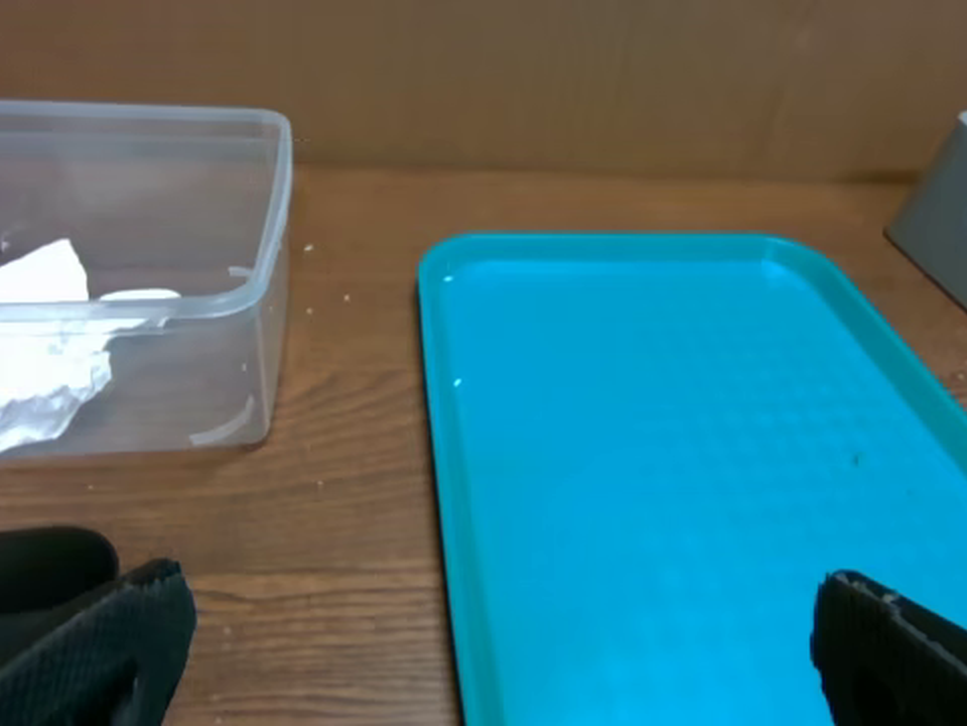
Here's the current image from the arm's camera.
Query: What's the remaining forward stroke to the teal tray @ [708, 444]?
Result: 229 millimetres
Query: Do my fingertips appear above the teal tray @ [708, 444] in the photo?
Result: no
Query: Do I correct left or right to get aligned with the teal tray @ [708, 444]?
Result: right
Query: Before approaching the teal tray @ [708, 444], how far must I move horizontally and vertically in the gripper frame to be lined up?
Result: 108 millimetres right, then 122 millimetres down
